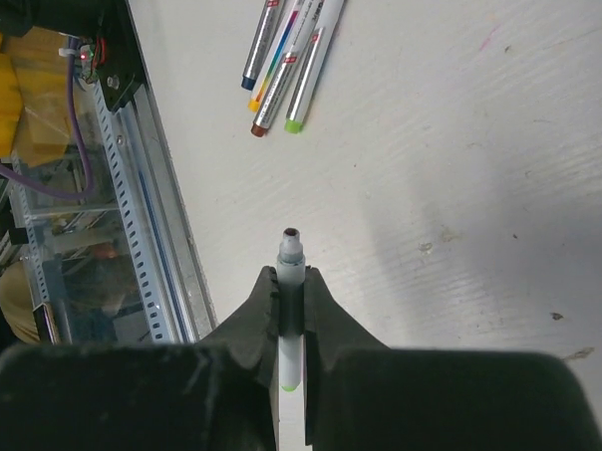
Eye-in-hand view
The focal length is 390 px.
The depth of the point at (x=452, y=210) is 17.9cm.
The point at (x=485, y=45) is at a depth of 16.3cm.
The actual distance between the point at (x=124, y=178) and the point at (x=485, y=45) is close to 35.2cm.
The z-distance from the camera to the point at (x=124, y=178) is 39.8cm.
